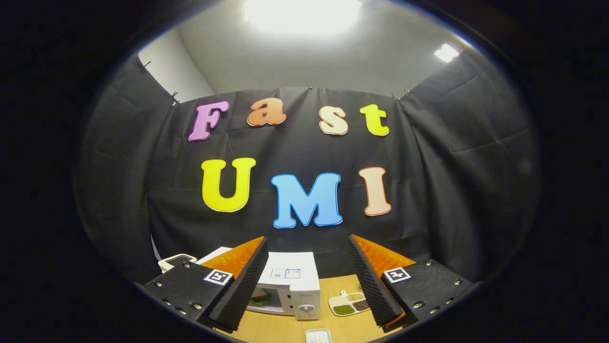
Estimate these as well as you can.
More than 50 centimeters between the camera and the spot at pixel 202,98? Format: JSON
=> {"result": true}
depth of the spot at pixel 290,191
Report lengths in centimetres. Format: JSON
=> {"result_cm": 72.2}
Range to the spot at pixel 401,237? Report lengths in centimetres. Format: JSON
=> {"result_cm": 68.0}
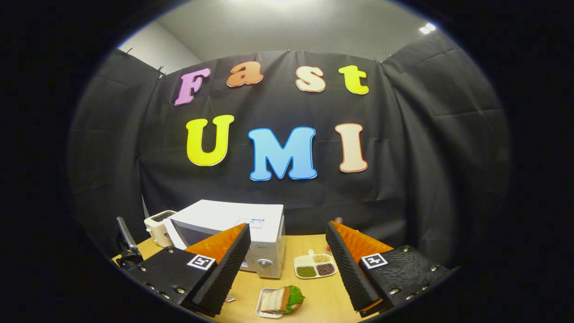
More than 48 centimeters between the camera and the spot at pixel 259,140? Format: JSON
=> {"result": true}
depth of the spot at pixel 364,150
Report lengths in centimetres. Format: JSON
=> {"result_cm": 74.2}
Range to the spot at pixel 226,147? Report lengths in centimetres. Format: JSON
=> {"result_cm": 70.8}
